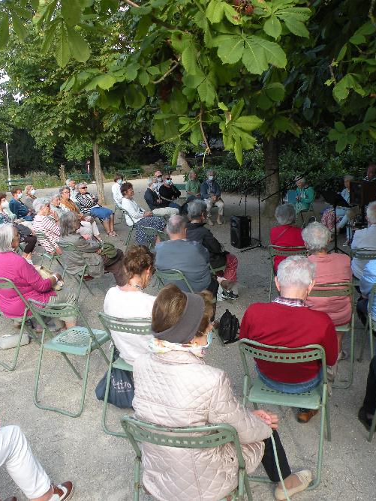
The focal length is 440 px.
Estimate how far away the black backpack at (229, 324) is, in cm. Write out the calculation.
Edge pixels: (227, 309), (227, 344)
Physical size ≈ 29.3 cm
Size in pixels = 344 - 309 = 35 px
Distance = focal length × physical size / size in pixels = 440 × 29.3 / 35 = 368.3 cm
